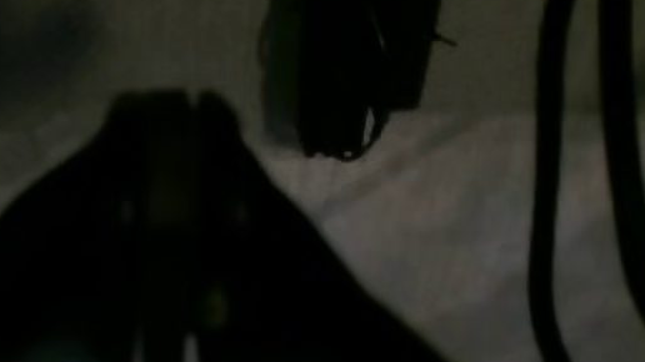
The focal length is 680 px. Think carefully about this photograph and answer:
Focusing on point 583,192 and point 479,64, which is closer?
point 479,64

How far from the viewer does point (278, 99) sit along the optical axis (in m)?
0.747

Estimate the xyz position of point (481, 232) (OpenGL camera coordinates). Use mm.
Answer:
(190, -65, -924)

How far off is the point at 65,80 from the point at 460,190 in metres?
0.484

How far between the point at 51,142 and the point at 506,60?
0.504m

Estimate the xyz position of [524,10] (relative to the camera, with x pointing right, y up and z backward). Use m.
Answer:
(0.193, 0.171, -0.746)

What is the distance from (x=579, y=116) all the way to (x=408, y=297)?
309 mm

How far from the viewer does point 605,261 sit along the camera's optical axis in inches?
40.96

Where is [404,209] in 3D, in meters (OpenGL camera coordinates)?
(0.093, -0.034, -0.880)

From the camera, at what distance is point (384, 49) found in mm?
673

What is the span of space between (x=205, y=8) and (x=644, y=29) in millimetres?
484

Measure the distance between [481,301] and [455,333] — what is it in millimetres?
71

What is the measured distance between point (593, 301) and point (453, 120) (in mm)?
429

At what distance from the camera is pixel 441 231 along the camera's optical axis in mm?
913

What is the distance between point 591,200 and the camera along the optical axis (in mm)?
966

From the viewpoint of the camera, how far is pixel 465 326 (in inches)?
40.66

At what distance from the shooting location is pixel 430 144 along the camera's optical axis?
82.9 centimetres

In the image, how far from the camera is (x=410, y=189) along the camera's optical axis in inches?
33.97

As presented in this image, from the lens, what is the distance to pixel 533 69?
2.594 ft
